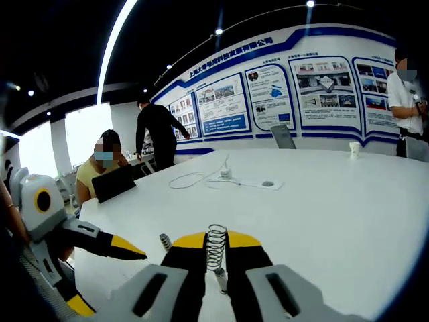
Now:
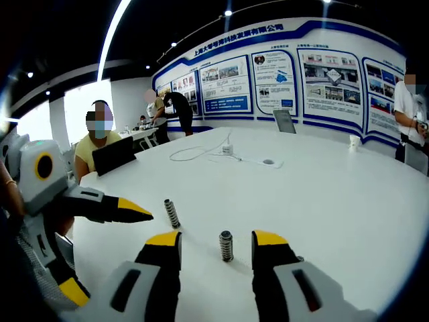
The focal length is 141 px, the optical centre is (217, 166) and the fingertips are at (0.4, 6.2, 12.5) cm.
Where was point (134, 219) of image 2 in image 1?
[128, 256]
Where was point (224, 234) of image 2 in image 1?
[218, 272]
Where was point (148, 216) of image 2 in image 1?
[142, 255]
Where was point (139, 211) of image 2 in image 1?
[132, 250]
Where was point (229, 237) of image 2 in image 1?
[222, 274]
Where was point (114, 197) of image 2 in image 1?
[109, 234]
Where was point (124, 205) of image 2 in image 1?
[117, 243]
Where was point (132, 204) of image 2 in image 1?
[126, 243]
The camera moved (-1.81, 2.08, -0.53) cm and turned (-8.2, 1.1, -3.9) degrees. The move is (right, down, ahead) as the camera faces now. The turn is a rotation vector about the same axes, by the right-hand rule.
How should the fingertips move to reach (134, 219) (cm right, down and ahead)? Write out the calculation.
Match in image 1: (128, 256)
Lens distortion: too large to triangulate
Estimated depth ~ 14.2 cm
Right of the camera ~ -10.1 cm
Down from the camera ~ 6.5 cm
Offset = (right, down, depth) - fingertips = (-10.1, 6.5, 14.2) - (0.4, 6.2, 12.5) = (-10.5, 0.3, 1.7) cm
Between the fingers? no
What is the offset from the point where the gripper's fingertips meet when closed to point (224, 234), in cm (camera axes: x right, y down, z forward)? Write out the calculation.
Match in image 1: (218, 272)
Lens distortion: too large to triangulate
Estimated depth ~ 14.4 cm
Right of the camera ~ 0.9 cm
Down from the camera ~ 7.6 cm
Offset = (right, down, depth) - fingertips = (0.9, 7.6, 14.4) - (0.4, 6.2, 12.5) = (0.5, 1.4, 1.9) cm
Between the fingers? no
